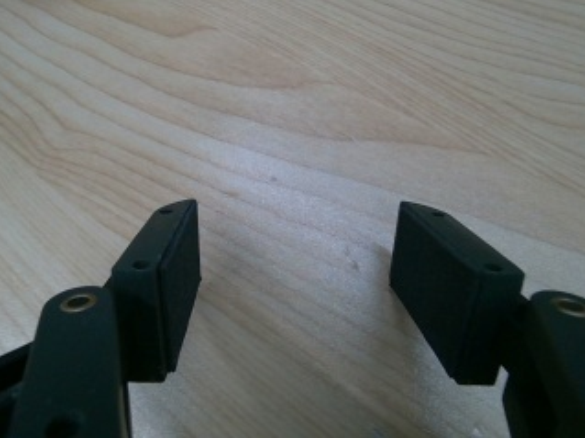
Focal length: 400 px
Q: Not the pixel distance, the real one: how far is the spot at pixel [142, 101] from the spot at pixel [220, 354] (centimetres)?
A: 9.2 centimetres
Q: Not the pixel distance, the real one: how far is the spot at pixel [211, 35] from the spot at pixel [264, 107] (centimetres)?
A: 4.2 centimetres
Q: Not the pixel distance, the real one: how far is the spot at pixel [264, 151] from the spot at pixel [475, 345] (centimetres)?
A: 8.2 centimetres
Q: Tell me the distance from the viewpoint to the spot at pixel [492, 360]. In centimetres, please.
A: 7.3 centimetres
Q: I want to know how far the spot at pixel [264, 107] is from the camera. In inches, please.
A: 5.4 inches
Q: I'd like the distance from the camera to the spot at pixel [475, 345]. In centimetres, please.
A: 7.2 centimetres
